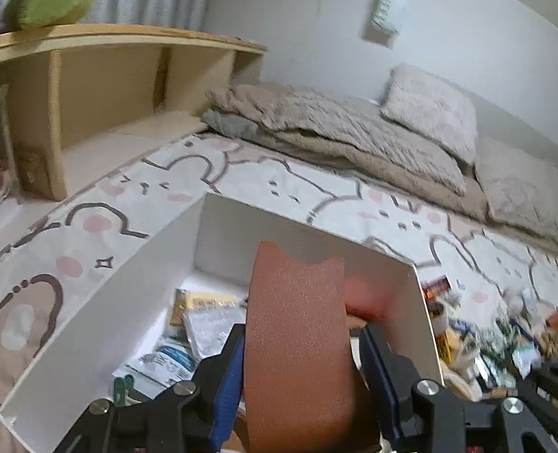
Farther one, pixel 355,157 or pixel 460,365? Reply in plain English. Pixel 355,157, it's more distant.
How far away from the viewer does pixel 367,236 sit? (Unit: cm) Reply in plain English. 57.9 cm, roughly.
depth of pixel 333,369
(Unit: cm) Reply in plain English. 9.6 cm or so.
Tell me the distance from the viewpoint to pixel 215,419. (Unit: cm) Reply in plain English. Depth: 6.6 cm.
